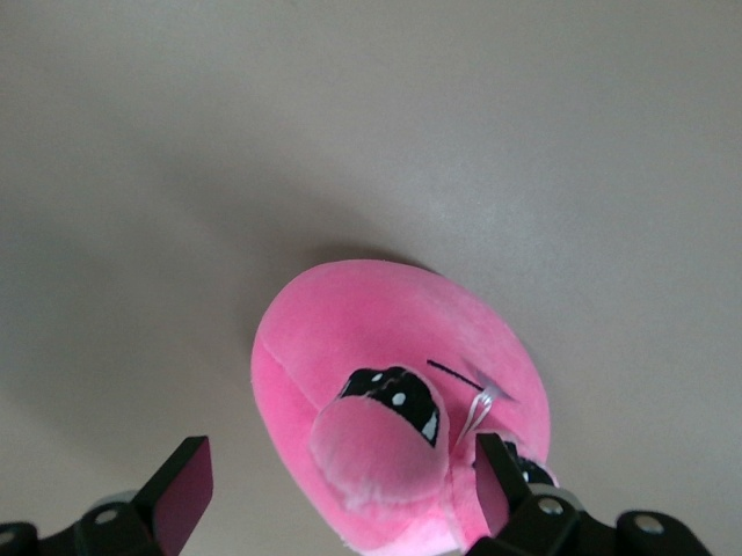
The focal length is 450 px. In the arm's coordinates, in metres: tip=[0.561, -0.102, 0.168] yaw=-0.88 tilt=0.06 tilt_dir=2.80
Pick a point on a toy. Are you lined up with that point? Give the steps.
Toy: at (354, 429)
Where the gripper would land: (350, 412)
Offset right in the image ≈ 0.001 m
Offset up in the image ≈ -0.005 m
Image right, in the arm's axes = (cos(yaw), sin(yaw)) = (cos(-0.88), sin(-0.88)) = (0.637, -0.771)
Image up, in the arm's axes = (-sin(yaw), cos(yaw)) = (0.771, 0.637)
Move = offset right · image right + offset up · image up = 0.001 · (0.637, -0.771) + (-0.005) · (0.771, 0.637) = (-0.003, -0.004) m
Goal = tip + move = (0.561, -0.102) + (-0.003, -0.004) = (0.558, -0.106) m
Length of the move = √((-0.003)² + (-0.004)²) = 0.005 m
Lined up (within 0.02 m)? 0.005 < 0.02, so yes
